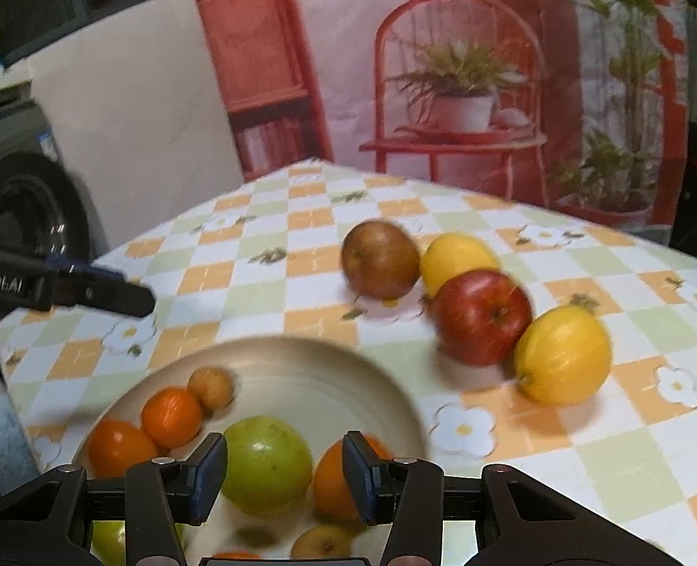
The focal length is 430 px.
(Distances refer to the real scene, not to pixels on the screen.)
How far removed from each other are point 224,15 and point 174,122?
49.3 cm

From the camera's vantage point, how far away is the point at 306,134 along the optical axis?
917mm

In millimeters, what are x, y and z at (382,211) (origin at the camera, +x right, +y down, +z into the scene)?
(41, -86, 511)

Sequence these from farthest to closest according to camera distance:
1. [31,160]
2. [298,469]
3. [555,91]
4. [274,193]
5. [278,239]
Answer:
[31,160]
[555,91]
[274,193]
[278,239]
[298,469]

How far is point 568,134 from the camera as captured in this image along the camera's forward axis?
3.053ft

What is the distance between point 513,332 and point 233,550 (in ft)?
0.647

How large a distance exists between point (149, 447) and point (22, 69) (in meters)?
1.457

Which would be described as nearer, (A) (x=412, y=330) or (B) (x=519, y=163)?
(A) (x=412, y=330)

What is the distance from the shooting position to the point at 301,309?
0.351m

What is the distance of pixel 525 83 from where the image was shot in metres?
0.869

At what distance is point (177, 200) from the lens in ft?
4.243

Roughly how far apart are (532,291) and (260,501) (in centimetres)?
28.4

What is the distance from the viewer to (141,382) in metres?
0.247

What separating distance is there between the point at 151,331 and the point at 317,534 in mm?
261

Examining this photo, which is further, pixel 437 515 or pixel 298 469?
pixel 298 469

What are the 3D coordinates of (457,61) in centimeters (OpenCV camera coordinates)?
(25.5, -49.5, 84.7)

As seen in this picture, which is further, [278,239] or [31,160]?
[31,160]

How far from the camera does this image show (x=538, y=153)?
957 mm

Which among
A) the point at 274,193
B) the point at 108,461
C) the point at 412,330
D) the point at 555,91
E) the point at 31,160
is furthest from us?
the point at 31,160

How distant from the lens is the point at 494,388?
0.252 m

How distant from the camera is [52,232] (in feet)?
3.594

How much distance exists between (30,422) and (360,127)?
85.1cm

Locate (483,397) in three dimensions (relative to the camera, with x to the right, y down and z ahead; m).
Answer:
(0.084, 0.067, 0.246)
